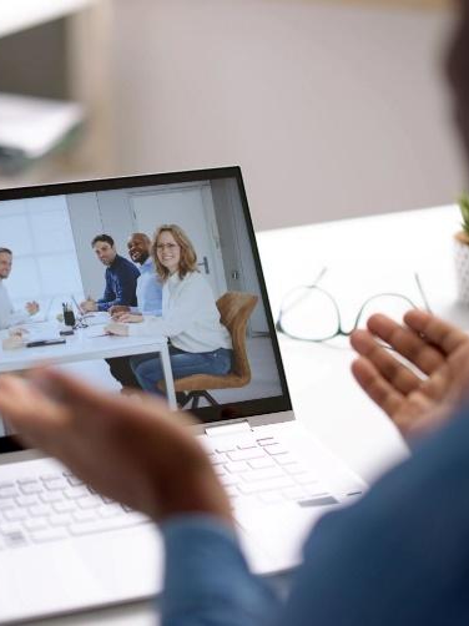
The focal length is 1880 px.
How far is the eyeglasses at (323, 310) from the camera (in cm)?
190.7
